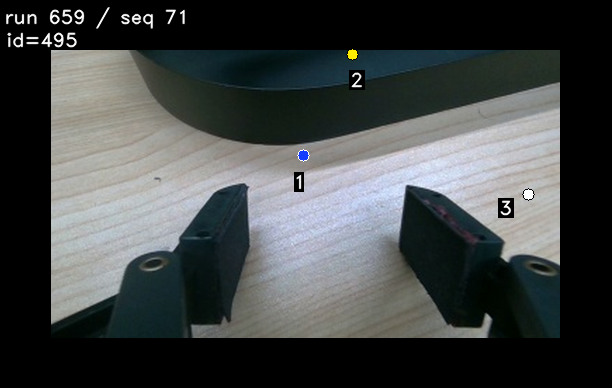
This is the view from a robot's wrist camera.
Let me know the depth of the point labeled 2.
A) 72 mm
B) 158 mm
B
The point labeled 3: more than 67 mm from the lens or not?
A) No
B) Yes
B
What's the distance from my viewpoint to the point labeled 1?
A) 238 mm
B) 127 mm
B
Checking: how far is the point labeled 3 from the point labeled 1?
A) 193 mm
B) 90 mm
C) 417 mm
B
